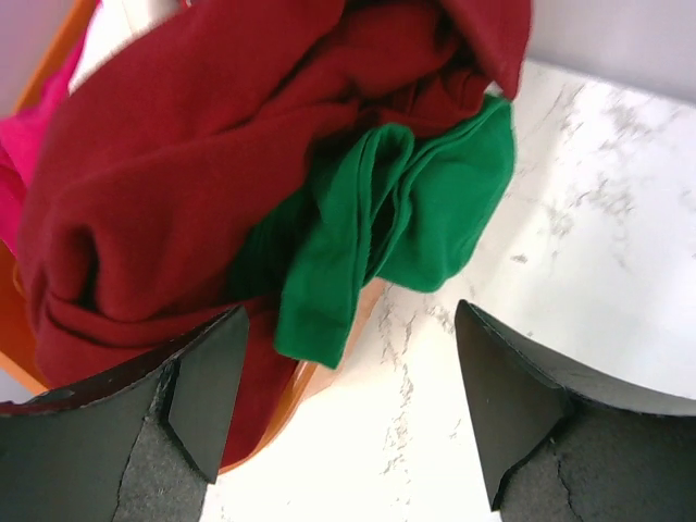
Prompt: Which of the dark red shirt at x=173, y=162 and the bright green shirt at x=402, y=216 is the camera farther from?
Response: The bright green shirt.

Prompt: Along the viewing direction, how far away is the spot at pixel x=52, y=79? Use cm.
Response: 26.9 cm.

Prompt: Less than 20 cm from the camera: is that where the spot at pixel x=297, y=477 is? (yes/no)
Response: No.

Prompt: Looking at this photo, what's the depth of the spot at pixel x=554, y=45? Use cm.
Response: 35.9 cm.

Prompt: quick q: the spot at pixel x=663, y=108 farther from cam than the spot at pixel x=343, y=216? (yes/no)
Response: Yes.

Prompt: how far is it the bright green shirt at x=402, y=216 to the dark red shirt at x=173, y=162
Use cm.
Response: 9.3 cm.

